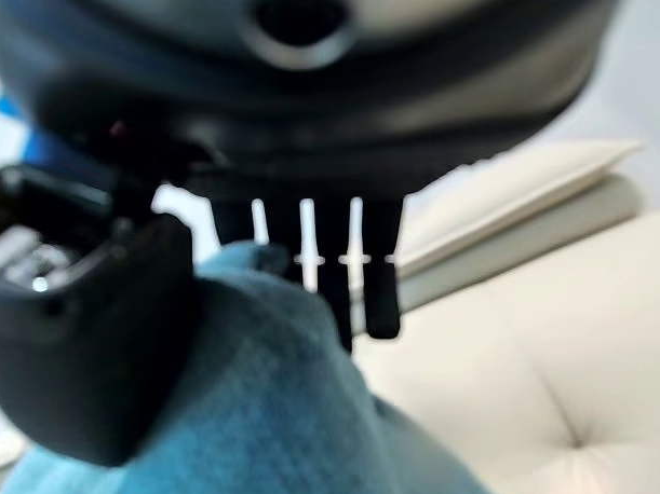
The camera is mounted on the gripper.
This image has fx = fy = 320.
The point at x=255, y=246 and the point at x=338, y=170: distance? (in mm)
37
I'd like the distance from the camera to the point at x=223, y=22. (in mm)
43
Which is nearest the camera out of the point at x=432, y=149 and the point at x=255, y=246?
point at x=432, y=149
